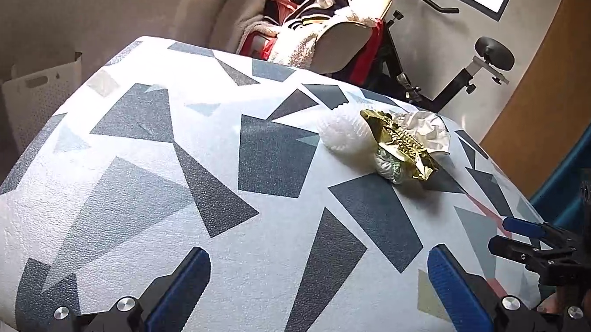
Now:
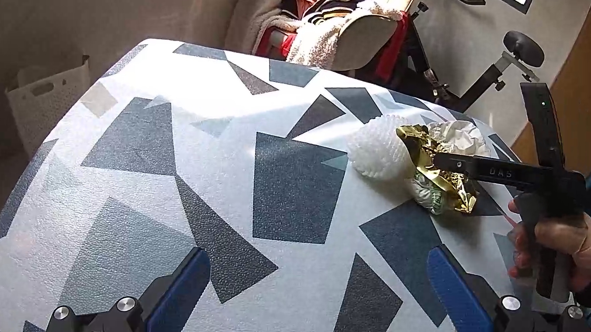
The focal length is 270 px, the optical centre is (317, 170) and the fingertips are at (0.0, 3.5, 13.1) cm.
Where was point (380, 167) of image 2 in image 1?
[345, 141]
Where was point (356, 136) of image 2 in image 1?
[326, 117]
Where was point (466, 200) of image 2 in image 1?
[422, 170]
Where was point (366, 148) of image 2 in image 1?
[334, 126]
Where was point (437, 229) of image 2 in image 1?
[398, 196]
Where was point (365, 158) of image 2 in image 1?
[333, 134]
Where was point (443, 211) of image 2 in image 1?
[403, 181]
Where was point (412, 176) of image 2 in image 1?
[375, 152]
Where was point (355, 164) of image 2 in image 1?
[325, 140]
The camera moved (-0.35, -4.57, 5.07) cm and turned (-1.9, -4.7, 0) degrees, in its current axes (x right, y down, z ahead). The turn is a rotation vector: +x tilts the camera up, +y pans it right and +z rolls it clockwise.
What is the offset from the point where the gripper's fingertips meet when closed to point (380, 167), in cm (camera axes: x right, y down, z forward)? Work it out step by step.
In image 1: (345, 141)
Lens distortion: small
With the camera's turn undone = (345, 141) rotated by (1.9, 4.7, 0) degrees = (368, 131)
Parallax in y = 131 - 167 = -36 px
Pixels from centre = 131 - 170 = -39 px
Depth = (focal length × move down - pixels from centre × move ahead) / parallax = (270 × (-4.57) - (-39) × 5.07) / (-36) = (-1233.9 - (-197.73)) / (-36) = -1036.17 / (-36) = 28.8 cm
Right of the camera ≈ 6.8 cm
Down from the camera ≈ -0.4 cm
Offset = (right, down, depth) - fingertips = (6.8, -0.4, 28.8) - (0.0, 3.5, 13.1) = (6.8, -3.9, 15.7) cm
Would the fingertips close on that exact spot? no
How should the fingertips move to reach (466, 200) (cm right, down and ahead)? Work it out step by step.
In image 1: (422, 170)
Lens distortion: too large to triangulate
Depth by eye ≈ 27.1 cm
Right of the camera ≈ 16.9 cm
Down from the camera ≈ 3.4 cm
Offset = (right, down, depth) - fingertips = (16.9, 3.4, 27.1) - (0.0, 3.5, 13.1) = (16.9, -0.1, 14.0) cm
Would the fingertips close on that exact spot? no
